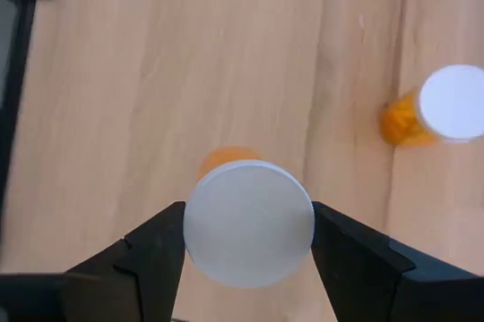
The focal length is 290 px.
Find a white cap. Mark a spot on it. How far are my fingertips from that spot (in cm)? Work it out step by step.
Where the fingertips would meet: at (251, 212), depth ≈ 10.9 cm
White cap: at (249, 213), depth ≈ 9.4 cm
Ahead = object depth − fingertip depth = 9.4 − 10.9 = -1.5 cm
Right of the fingertips ≈ -0.2 cm
Down from the fingertips ≈ -0.2 cm
Distance = √(ahead² + right² + down²) = √((-1.5)² + (-0.2)² + (-0.2)²) = 1.5 cm
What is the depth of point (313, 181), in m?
0.24
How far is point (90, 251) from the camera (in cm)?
25.4
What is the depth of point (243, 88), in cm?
25.0
